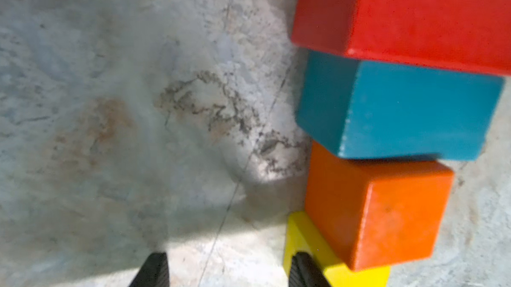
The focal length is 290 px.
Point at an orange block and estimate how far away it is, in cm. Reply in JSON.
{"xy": [375, 203], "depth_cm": 7.6}
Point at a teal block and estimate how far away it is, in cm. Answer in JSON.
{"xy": [378, 110], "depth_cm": 7.4}
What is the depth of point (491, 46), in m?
0.070
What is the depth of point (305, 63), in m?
0.092
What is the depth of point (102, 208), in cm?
9.1
